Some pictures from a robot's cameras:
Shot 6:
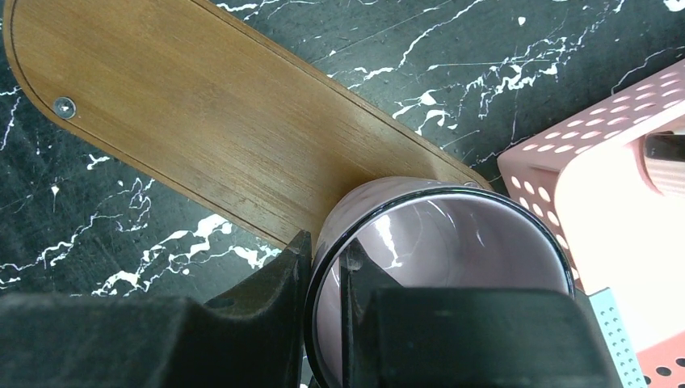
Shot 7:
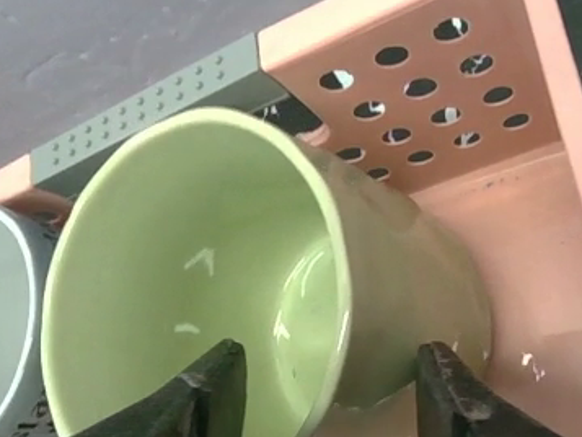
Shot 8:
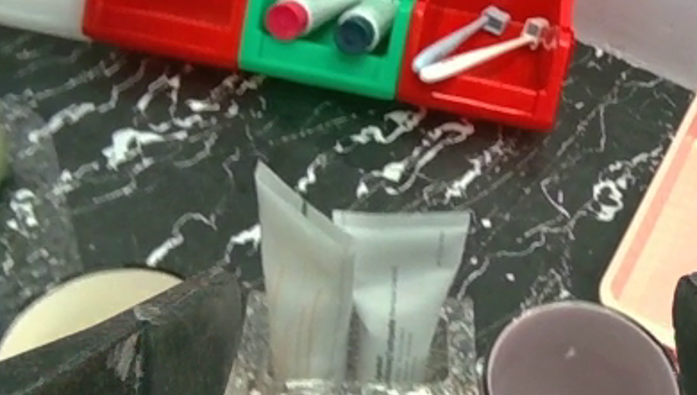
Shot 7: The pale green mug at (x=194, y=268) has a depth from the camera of 193 millimetres.
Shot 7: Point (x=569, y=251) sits 192 millimetres from the camera.
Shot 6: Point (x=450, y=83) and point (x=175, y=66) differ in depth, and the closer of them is point (x=175, y=66).
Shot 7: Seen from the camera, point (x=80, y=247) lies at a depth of 175 millimetres.
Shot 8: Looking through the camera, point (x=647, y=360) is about 337 millimetres away.
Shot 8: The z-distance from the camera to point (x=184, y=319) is 129 millimetres.
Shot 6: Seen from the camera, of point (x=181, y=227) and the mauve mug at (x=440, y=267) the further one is point (x=181, y=227).
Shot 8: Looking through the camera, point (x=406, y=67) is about 582 millimetres away.
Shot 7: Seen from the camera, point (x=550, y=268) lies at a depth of 193 millimetres.
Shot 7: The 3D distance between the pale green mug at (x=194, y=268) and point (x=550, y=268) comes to 99 millimetres.
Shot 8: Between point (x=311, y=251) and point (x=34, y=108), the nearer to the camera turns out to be point (x=311, y=251).
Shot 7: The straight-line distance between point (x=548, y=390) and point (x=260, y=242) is 90 millimetres.
